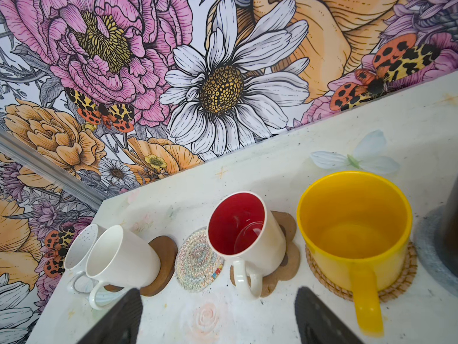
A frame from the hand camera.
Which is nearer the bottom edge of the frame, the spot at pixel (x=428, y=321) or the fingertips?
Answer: the spot at pixel (x=428, y=321)
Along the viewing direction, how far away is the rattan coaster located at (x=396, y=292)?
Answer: approximately 19.6 cm
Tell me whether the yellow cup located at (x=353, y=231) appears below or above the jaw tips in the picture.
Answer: above
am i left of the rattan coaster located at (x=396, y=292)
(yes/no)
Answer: yes
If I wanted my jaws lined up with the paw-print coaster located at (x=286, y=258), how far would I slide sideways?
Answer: 9.5 cm to the right
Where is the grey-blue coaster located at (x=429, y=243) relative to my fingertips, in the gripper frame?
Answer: 22.0 cm to the right, 5.2 cm down, 9.2 cm forward
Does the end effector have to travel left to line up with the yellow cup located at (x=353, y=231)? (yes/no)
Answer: no
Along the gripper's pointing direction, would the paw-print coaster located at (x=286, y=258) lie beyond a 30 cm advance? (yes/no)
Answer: no
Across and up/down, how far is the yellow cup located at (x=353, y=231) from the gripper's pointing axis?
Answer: 16.2 cm to the right, 6.2 cm down
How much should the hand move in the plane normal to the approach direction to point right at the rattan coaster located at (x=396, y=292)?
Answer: 18.0 cm to the right, 8.9 cm down
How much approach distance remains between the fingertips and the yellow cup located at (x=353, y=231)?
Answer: approximately 12.1 cm
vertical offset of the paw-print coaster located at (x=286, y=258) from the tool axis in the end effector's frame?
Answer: 11.5 cm down
